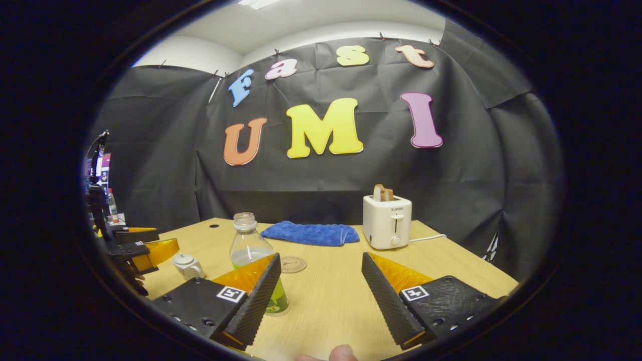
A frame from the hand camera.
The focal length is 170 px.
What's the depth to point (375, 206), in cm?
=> around 42.3 cm
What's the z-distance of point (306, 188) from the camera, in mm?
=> around 717 mm
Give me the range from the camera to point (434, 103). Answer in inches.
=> around 20.3 in
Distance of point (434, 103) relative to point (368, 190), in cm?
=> around 57.3 cm
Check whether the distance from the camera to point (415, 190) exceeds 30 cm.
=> yes
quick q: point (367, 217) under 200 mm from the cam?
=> no
